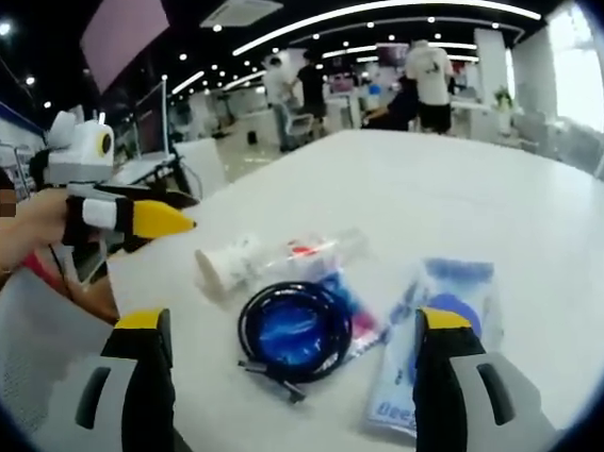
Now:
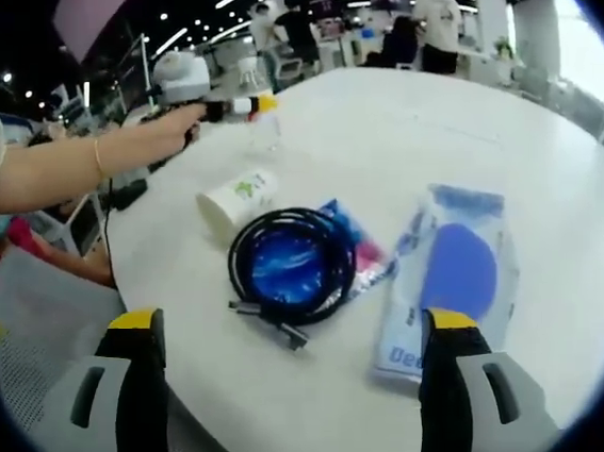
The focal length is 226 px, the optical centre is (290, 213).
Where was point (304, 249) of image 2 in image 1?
[306, 317]
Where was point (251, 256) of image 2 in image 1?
[259, 322]
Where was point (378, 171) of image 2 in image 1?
[378, 244]
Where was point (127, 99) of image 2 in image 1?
[143, 141]
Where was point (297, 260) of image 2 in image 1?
[300, 327]
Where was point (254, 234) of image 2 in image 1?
[261, 302]
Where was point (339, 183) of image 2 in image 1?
[339, 253]
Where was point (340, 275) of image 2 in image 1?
[337, 341]
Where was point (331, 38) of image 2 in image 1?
[340, 95]
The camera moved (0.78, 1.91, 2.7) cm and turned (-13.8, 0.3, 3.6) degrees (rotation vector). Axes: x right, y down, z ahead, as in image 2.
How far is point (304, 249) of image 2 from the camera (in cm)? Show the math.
Match in image 1: (306, 317)
Lens distortion: too large to triangulate
Depth by eye ≈ 20.2 cm
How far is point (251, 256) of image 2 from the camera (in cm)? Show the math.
Match in image 1: (259, 322)
Lens distortion: too large to triangulate
Depth by eye ≈ 19.1 cm
